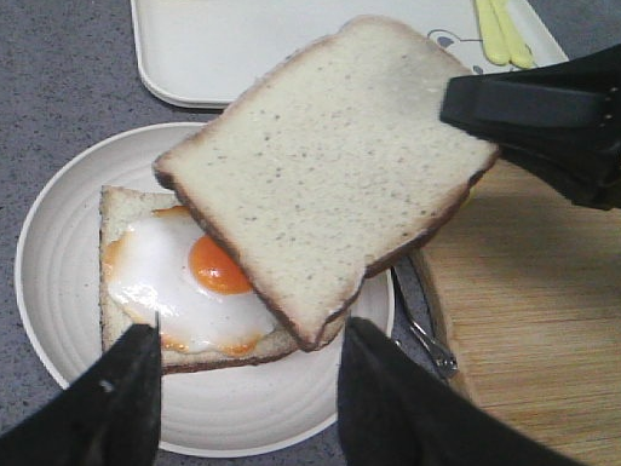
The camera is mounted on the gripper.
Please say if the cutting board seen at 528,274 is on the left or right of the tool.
For the cutting board seen at 528,274, it's right.
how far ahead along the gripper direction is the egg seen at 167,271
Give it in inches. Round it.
The egg seen at 167,271 is 7 inches ahead.
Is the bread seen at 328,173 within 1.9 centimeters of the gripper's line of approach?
No
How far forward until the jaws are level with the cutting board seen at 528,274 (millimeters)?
It's 237 millimeters.
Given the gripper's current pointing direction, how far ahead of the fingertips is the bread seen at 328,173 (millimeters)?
Approximately 159 millimeters.
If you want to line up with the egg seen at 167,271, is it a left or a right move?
Left for the egg seen at 167,271.
